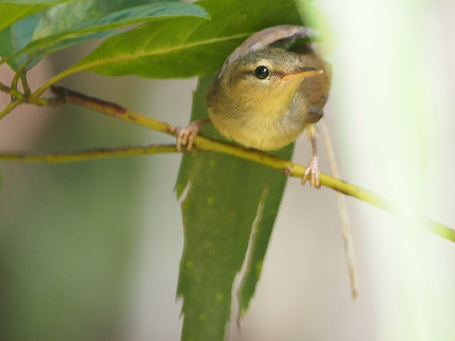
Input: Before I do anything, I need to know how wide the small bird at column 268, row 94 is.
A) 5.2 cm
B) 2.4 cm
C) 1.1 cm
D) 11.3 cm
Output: A
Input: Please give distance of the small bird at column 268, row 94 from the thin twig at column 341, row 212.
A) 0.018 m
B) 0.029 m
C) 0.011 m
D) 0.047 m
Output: D
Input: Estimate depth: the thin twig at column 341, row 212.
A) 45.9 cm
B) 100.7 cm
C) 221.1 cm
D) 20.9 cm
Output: D
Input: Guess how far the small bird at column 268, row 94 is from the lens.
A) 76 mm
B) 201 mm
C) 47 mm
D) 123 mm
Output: B
